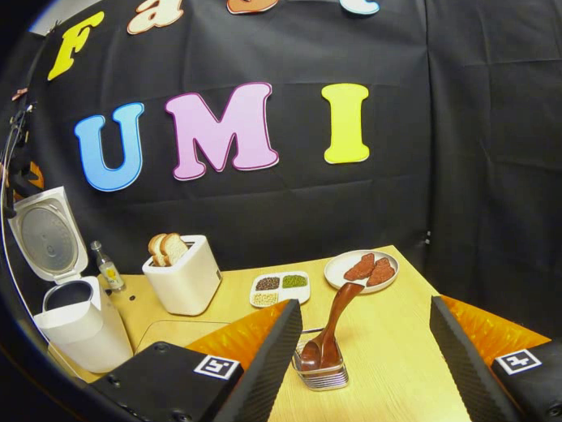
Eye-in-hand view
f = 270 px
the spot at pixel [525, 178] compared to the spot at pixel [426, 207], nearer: the spot at pixel [525, 178]
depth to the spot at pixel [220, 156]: 816 mm
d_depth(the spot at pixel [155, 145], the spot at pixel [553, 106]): 416 mm
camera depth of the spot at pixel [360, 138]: 837 mm
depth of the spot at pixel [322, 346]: 332 mm
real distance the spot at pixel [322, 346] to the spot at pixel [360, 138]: 753 mm
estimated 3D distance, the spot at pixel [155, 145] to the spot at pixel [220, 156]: 243 mm
